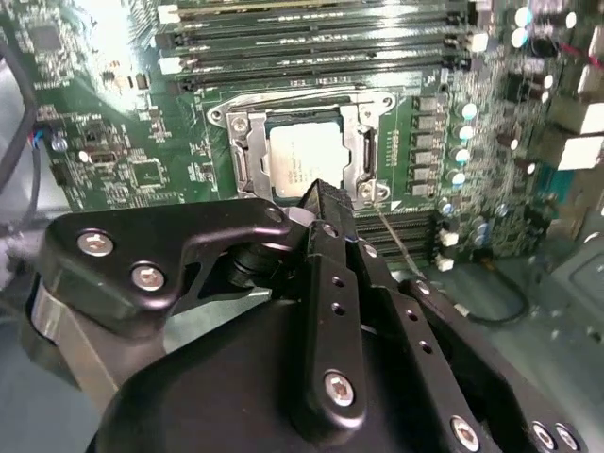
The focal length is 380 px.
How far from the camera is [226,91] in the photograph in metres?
0.199

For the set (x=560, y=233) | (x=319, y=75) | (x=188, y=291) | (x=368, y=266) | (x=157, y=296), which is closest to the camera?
(x=157, y=296)

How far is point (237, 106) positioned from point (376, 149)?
0.082 metres

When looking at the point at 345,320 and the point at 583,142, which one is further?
the point at 583,142

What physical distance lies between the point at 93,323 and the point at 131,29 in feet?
0.544

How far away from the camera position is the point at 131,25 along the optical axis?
0.593ft

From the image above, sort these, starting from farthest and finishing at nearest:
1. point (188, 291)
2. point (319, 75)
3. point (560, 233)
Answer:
point (560, 233) > point (319, 75) > point (188, 291)

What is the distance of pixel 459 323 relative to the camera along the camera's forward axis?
0.365 feet

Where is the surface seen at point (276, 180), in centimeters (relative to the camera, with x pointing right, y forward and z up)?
(-1.4, 22.0, 2.5)

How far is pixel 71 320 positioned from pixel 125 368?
14 mm

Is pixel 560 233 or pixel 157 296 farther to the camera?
pixel 560 233

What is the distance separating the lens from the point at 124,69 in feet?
0.624

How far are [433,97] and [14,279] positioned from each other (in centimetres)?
29.5

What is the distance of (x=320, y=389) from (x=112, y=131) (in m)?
0.195

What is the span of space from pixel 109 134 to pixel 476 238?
0.238m

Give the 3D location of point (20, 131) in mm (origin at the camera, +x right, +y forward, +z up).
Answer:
(-132, 174, 44)

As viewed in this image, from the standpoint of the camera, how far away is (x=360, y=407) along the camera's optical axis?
0.208 feet

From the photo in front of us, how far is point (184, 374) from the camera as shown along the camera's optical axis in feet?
0.202

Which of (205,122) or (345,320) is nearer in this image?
(345,320)

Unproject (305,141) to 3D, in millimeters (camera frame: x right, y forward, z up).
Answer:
(3, 208, 46)

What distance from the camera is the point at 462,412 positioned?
0.233ft

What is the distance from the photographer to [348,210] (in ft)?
0.512

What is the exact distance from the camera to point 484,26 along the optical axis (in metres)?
0.179
